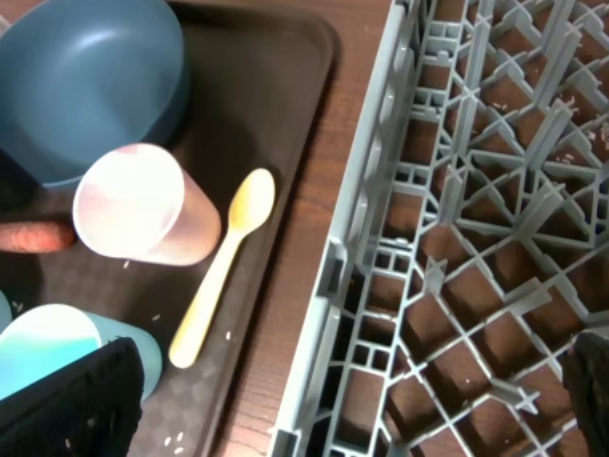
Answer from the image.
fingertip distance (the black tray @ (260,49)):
14.5in
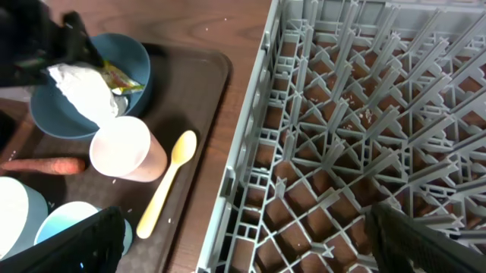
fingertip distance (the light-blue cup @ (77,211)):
10.2in
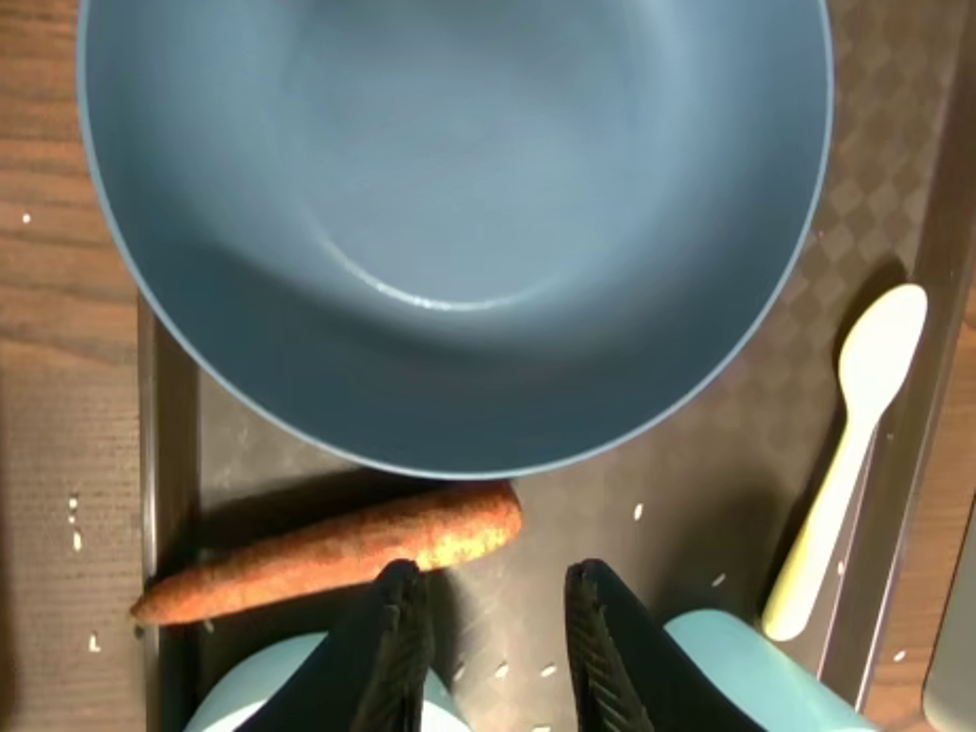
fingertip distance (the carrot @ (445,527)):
5.4in
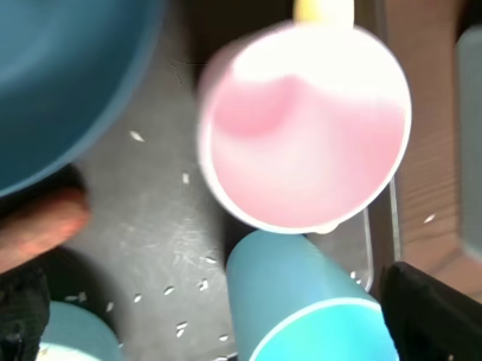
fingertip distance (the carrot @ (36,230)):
4.9in
